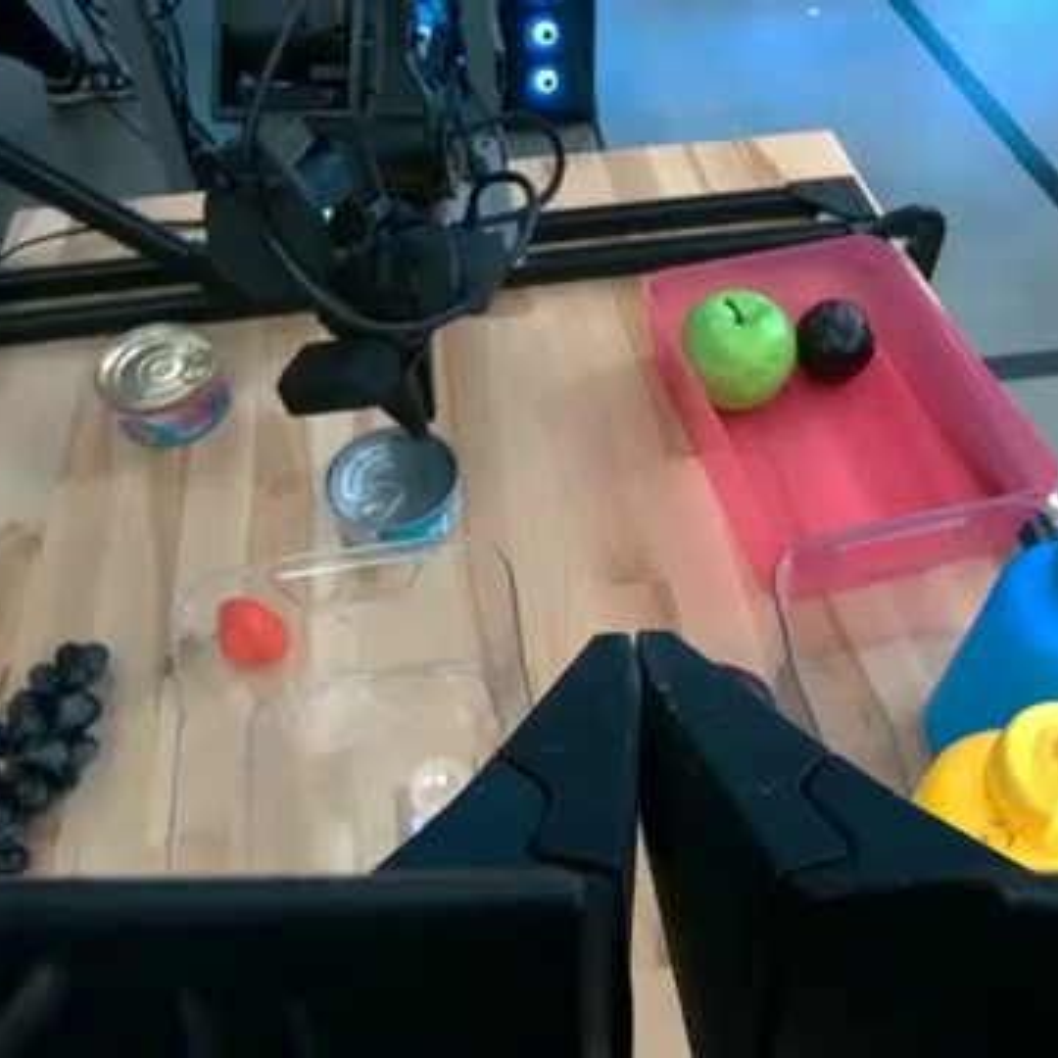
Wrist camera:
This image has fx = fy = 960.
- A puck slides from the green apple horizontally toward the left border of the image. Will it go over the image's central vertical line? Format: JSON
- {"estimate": "yes"}
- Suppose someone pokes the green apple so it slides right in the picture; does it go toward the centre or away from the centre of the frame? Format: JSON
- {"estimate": "away from the centre"}
